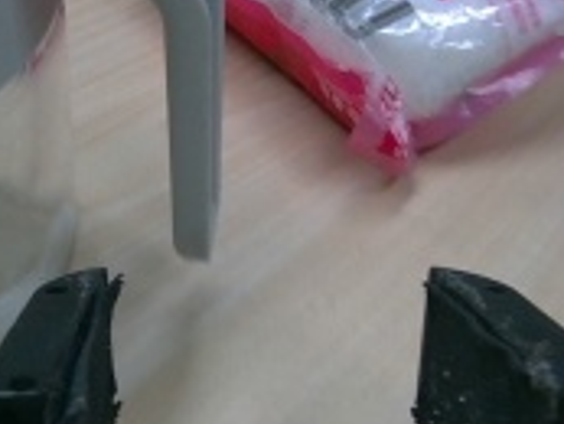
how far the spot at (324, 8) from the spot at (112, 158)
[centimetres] 7.9
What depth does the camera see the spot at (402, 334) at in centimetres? 18.3
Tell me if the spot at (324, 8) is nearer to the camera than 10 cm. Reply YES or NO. NO.
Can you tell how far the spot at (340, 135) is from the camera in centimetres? 24.4
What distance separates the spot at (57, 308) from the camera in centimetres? 8.7
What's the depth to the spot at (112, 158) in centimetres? 21.6
